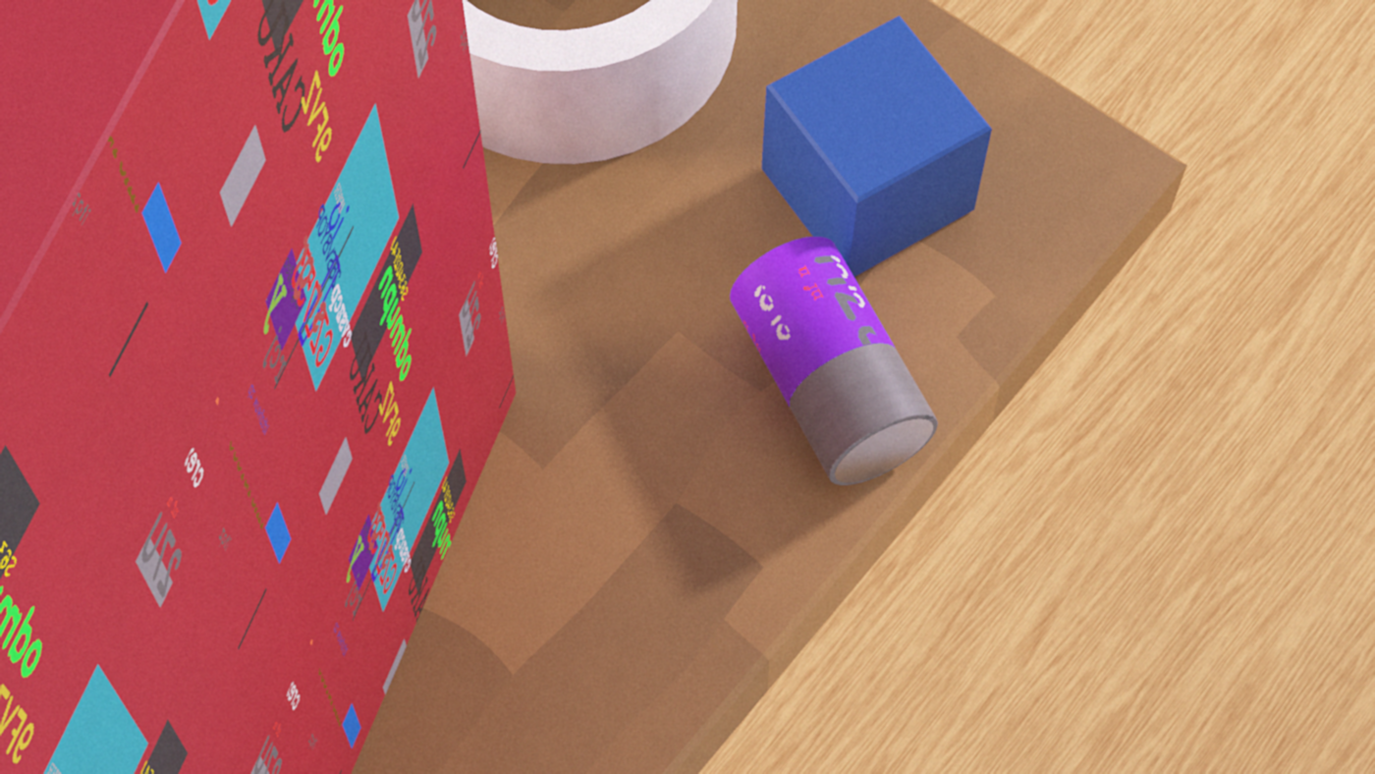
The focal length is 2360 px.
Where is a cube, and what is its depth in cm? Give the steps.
Pixel: (874, 145)
Edges: (824, 55), (925, 236)
Size in the image = √((925 − 824)² + (236 − 55)²) = 207 px
Actual size ≈ 6.1 cm
Distance = focal length × actual size ÷ size in the image = 2360 × 6.1 ÷ 207 = 69.5 cm
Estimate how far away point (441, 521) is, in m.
0.619
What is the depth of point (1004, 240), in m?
0.682
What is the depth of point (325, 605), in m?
0.536
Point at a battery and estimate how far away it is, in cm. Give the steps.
Pixel: (833, 360)
Edges: (772, 249), (893, 468)
Size in the image = √((893 − 772)² + (468 − 249)²) = 250 px
Actual size ≈ 6.8 cm
Distance = focal length × actual size ÷ size in the image = 2360 × 6.8 ÷ 250 = 64.2 cm
